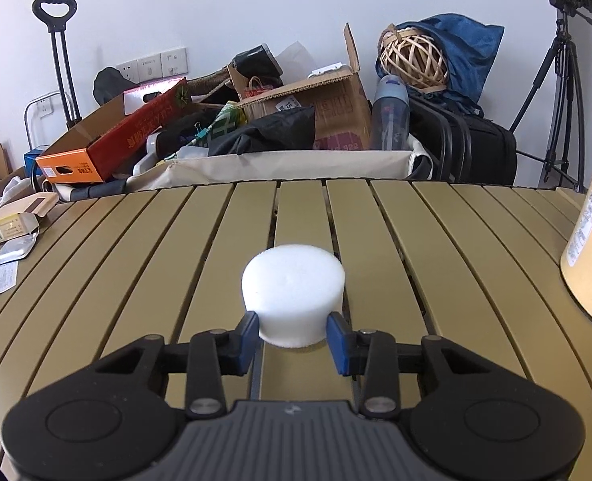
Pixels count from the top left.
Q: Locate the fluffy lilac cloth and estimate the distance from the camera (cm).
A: Not found
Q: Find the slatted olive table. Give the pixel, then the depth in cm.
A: (396,238), 27.9 centimeters
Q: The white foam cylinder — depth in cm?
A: 15.2 centimeters
